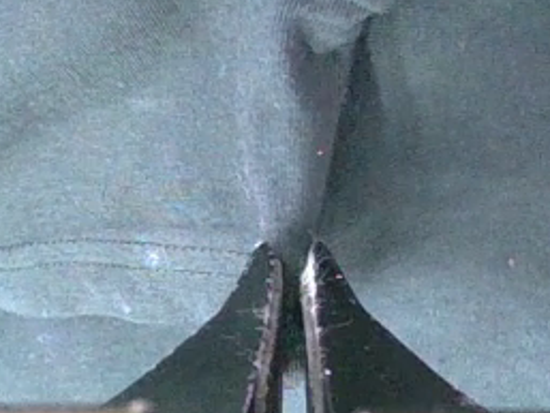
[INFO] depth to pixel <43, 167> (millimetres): 169
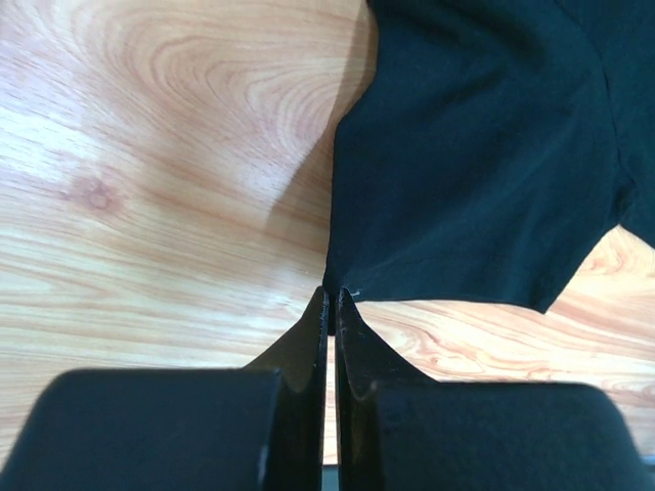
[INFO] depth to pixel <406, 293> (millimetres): 197
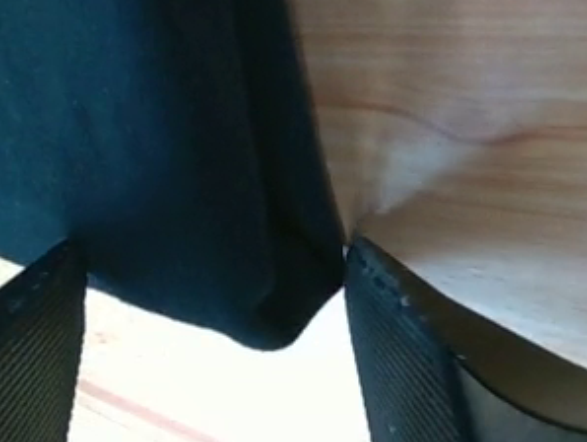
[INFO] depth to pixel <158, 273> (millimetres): 135
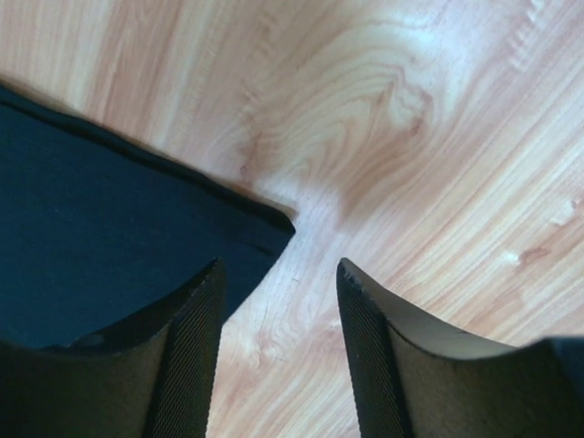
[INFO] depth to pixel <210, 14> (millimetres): 118
